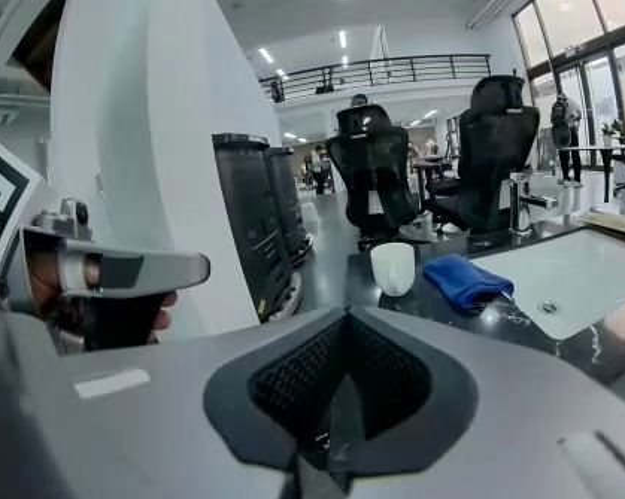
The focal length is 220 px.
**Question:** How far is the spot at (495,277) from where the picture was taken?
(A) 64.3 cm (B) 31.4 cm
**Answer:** (B)

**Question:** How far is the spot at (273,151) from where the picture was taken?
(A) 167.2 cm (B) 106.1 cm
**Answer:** (A)

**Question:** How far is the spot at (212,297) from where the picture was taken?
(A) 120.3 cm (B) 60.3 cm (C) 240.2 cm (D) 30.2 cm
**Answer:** (B)

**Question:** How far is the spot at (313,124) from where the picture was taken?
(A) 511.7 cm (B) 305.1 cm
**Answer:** (A)

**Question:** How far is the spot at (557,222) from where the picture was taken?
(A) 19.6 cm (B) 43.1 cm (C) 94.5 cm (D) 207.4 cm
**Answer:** (B)

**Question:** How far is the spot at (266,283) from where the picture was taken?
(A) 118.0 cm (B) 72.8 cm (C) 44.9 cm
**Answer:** (A)

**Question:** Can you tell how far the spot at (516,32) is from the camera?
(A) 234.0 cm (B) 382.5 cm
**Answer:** (A)

